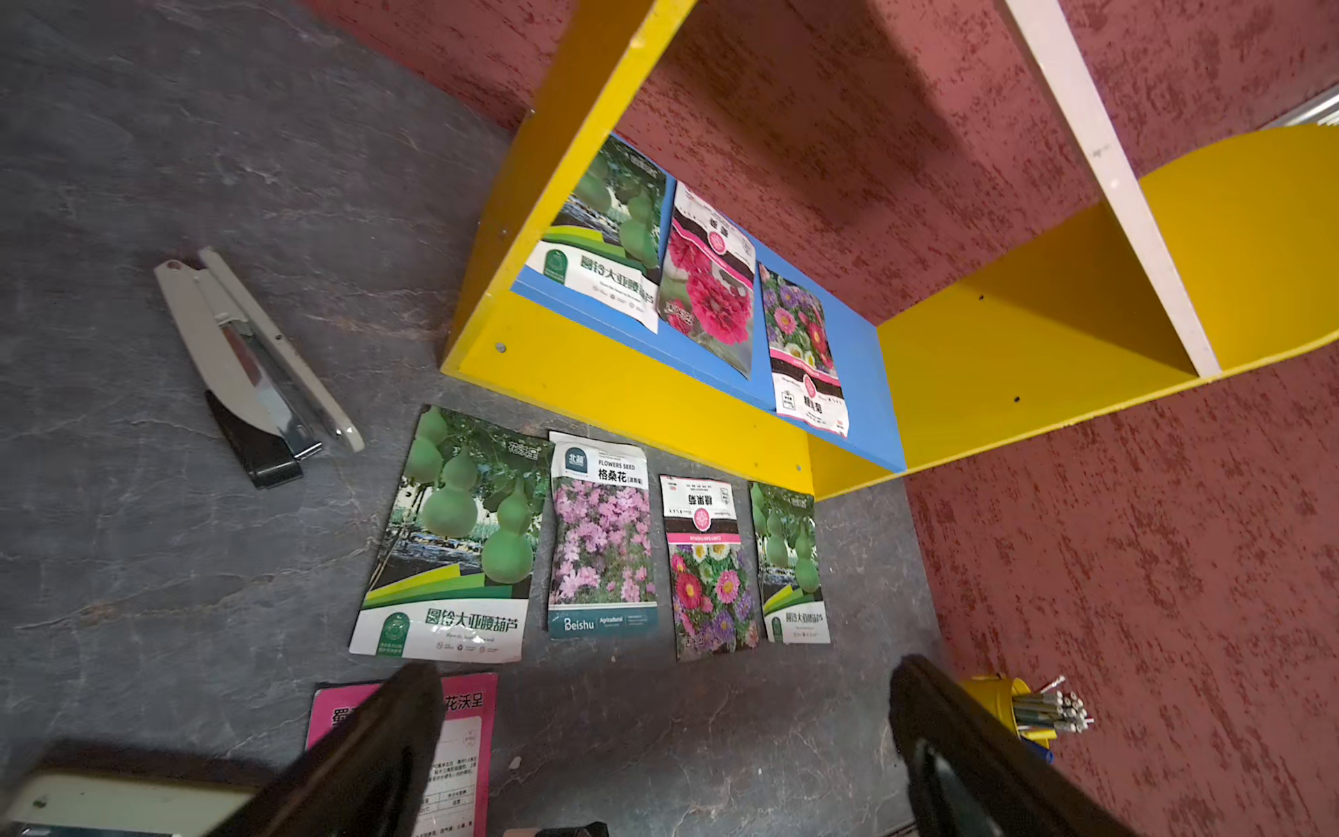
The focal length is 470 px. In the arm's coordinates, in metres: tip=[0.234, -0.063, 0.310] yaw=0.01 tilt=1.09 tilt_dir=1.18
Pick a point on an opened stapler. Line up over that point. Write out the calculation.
Opened stapler: pixel (253, 363)
Going straight down, the gripper lands at: (385, 682)
Error right in the picture ≈ -0.123 m
Error up in the picture ≈ 0.169 m
Picture right, in the arm's axes = (cos(yaw), sin(yaw)) = (cos(0.01), sin(0.01)) = (1.000, 0.010)
Picture up, in the arm's axes = (-sin(yaw), cos(yaw)) = (-0.010, 1.000)
Move = error right · picture right + error up · picture up = -0.123 · (1.000, 0.010) + 0.169 · (-0.010, 1.000) = (-0.125, 0.168) m
New position = tip + move = (0.234, -0.063) + (-0.125, 0.168) = (0.109, 0.105) m
Length of the move = √((-0.125)² + 0.168²) = 0.209 m
Already lined up (within 0.02 m)? 0.209 ≥ 0.02, so no
